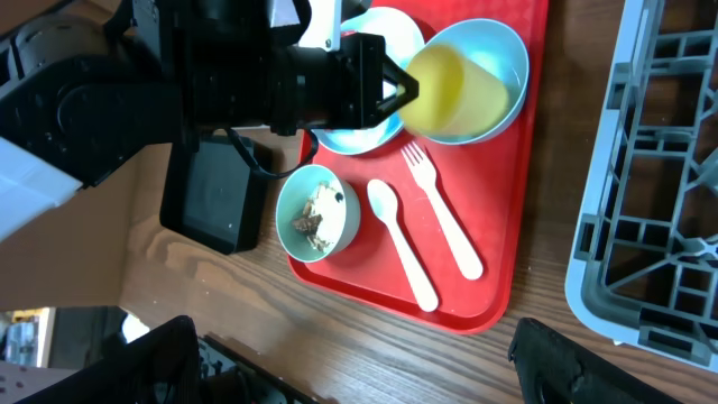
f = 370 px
Operator: is the spot at pixel (433,69) closer than 10 cm to the camera
Robot: no
Operator: For this image, determine the depth of the spot at pixel (682,74). Measure in cm. Digits only.
Robot: 27.4
Operator: Find the depth of the spot at pixel (254,140). Measure in cm. Digits only.
Robot: 56.0
Operator: What distance is the spot at pixel (303,164) from the camera at? Measure in cm. Digits only.
Robot: 45.8
Operator: What's the depth of the spot at pixel (27,145) in this frame? Measure in cm. Digits only.
Robot: 16.7
Operator: Depth of the spot at pixel (386,157) from the viewer? Measure in cm. Digits only.
Robot: 43.7
Operator: Where along the depth axis is the spot at pixel (607,154), counting from the camera? Measure in cm. Digits only.
Robot: 22.0
